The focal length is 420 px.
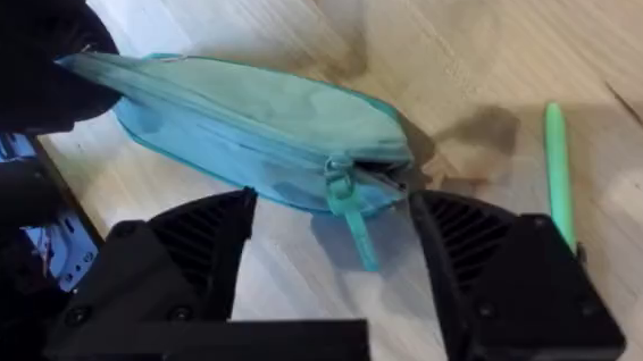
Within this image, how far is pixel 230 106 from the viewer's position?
22.1 centimetres

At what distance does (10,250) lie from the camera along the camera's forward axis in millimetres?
400

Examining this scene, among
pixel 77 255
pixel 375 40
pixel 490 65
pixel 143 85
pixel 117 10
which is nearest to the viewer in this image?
pixel 143 85

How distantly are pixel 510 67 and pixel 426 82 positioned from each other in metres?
0.05

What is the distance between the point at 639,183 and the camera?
224mm

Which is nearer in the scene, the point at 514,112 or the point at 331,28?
the point at 514,112

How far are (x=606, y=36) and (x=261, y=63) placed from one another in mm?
217

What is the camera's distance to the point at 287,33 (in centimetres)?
29.5

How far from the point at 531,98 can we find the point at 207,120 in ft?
0.61

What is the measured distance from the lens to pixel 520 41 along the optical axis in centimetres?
23.9

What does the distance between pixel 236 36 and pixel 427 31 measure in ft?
0.46

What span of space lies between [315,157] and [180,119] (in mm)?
79

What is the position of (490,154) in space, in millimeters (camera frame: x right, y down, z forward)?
(103, -16, 252)

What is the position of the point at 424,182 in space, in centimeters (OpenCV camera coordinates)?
(6.7, 0.1, 26.9)

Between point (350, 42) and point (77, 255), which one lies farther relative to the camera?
point (77, 255)

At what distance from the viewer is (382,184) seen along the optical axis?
232mm

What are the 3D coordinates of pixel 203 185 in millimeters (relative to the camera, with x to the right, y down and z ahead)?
(-95, 4, 338)

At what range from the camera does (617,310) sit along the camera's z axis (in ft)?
0.77

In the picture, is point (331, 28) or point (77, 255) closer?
point (331, 28)

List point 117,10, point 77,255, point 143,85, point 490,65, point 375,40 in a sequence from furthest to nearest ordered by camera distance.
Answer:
point 77,255 → point 117,10 → point 375,40 → point 490,65 → point 143,85

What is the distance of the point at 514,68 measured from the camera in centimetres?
24.2

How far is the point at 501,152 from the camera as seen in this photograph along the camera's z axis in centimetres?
25.0

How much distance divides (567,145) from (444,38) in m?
0.10
